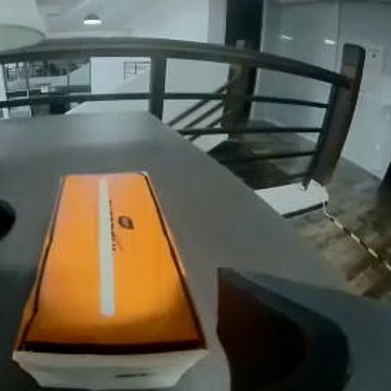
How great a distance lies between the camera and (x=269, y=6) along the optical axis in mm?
3559

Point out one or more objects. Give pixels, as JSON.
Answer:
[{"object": "orange packet", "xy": [106, 256]}]

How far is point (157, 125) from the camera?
63.1cm

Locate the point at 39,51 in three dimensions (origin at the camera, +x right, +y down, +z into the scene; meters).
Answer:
(-0.527, -0.544, 0.540)

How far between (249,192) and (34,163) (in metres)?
0.391

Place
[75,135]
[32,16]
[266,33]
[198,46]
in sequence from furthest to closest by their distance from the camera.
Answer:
[266,33] → [198,46] → [75,135] → [32,16]

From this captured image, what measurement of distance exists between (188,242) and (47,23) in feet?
23.932

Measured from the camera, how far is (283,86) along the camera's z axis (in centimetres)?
416.0

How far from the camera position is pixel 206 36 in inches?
127.72

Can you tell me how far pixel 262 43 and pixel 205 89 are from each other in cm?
241.4

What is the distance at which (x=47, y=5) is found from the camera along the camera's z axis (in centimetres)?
353.5

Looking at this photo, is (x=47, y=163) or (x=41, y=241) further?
(x=47, y=163)

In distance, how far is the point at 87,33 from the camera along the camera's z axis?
16.112ft

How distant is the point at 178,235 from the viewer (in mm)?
254

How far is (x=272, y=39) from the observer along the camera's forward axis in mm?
3953

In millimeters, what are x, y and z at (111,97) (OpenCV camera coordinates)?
(-336, -429, 826)

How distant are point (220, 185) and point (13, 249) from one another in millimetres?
315

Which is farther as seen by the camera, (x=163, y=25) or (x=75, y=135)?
(x=163, y=25)
